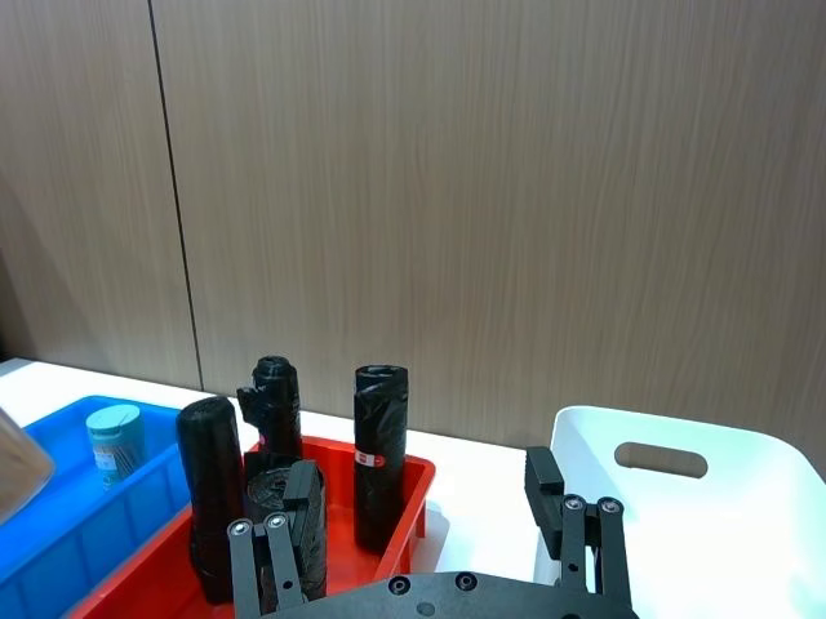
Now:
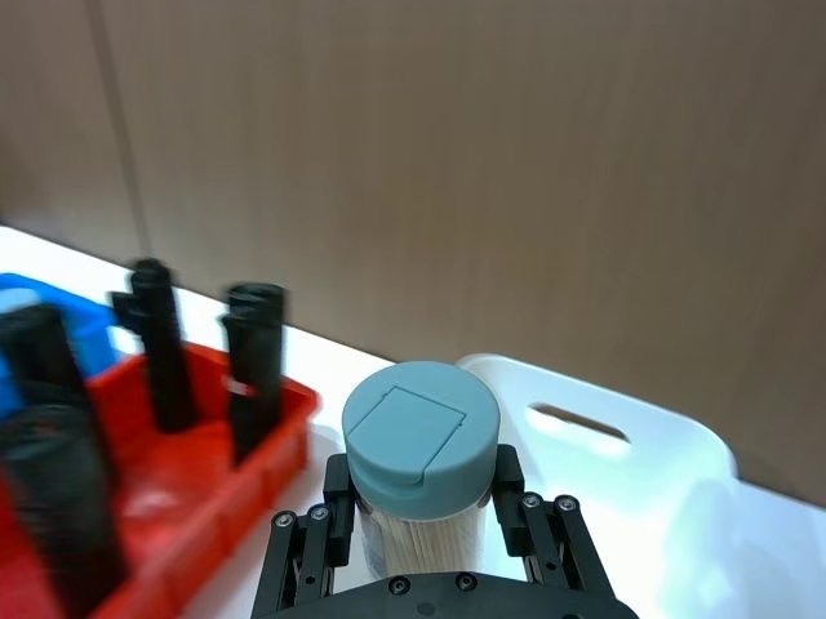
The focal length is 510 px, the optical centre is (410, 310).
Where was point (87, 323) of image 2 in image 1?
hidden
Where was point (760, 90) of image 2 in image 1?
[746, 178]
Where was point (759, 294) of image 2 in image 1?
[776, 329]
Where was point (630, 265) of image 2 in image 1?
[668, 319]
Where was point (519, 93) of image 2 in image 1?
[560, 196]
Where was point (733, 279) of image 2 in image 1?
[753, 319]
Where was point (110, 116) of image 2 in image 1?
[175, 247]
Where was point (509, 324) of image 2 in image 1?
[567, 386]
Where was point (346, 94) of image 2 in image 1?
[410, 209]
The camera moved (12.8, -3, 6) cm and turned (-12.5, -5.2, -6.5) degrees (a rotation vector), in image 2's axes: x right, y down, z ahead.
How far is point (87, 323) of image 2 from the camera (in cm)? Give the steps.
Same point in image 1: hidden, so can't triangulate
Estimated depth ≈ 51.4 cm
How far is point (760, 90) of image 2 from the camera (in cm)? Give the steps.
Same point in image 1: (746, 178)
Lens distortion: small
Without the rotation = (746, 178) rotated by (12.5, 5.2, 6.5) degrees = (871, 85)
Shift in x = 871 - 760 = 111 px
Pixels from centre = 871 - 410 = 461 px
Depth = (focal length · move right - pixels from centre · move ahead) / shift = (510 · 12.8 - 461 · 6) / 111 = (6528 - 2766) / 111 = 3762 / 111 = 33.9 cm
